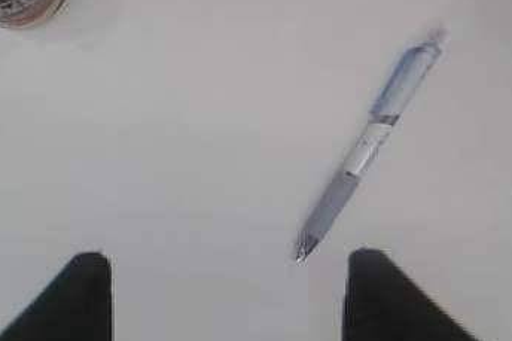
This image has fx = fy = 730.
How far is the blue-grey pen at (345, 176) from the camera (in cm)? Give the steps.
Real size ≈ 14.7 cm
Opposite edges: (296, 256), (437, 30)
Size in the image = √((437 - 296)² + (256 - 30)²) = 266 px
Depth = focal length · real size / size in the image = 730 · 14.7 / 266 = 40.3 cm
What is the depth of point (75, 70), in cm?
40.6
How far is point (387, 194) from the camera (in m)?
0.404
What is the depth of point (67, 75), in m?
0.406
